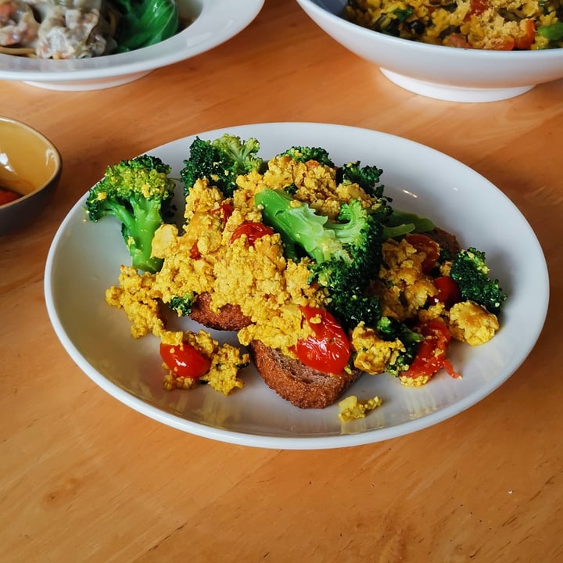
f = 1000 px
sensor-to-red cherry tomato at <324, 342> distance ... 48 centimeters
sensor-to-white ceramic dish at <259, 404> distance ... 49 centimeters
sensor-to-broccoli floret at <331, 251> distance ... 50 centimeters
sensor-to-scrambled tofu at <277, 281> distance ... 49 centimeters
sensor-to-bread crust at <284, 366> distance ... 49 centimeters
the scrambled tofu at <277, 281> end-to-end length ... 19 centimeters
